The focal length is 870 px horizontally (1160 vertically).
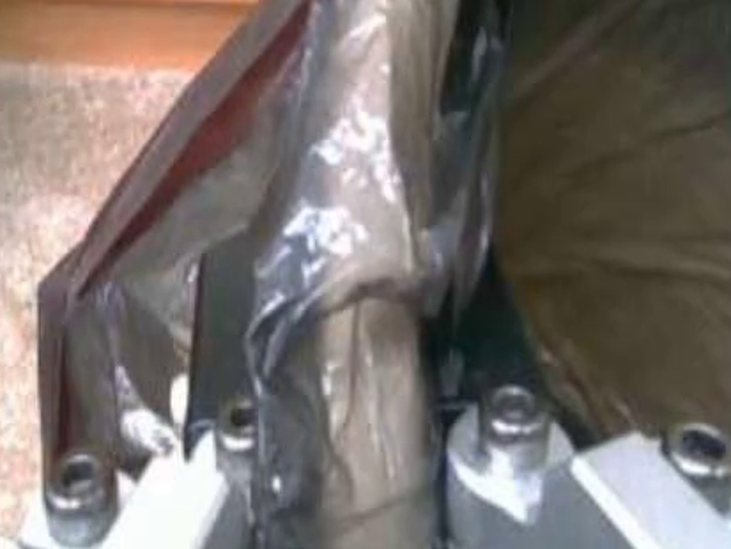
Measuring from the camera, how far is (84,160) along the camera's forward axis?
60.7 cm

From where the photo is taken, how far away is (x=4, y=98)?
640 millimetres

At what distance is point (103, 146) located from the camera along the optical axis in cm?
61.6

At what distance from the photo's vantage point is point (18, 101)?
0.64 meters

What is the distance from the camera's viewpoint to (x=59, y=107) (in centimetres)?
63.6

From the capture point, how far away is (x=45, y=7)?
631 millimetres
